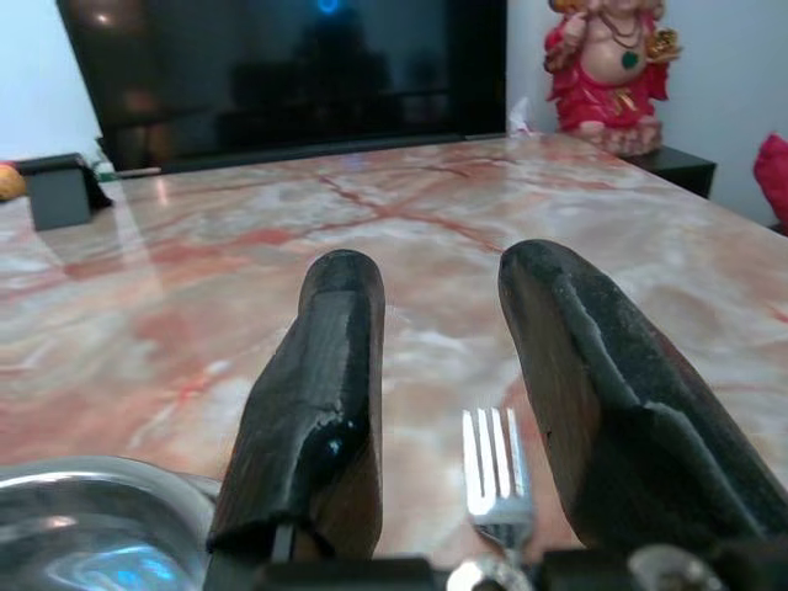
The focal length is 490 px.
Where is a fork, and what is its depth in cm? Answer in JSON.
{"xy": [499, 489], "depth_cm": 18.5}
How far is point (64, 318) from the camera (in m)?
0.362
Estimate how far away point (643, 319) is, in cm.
6.9
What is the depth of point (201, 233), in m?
0.506
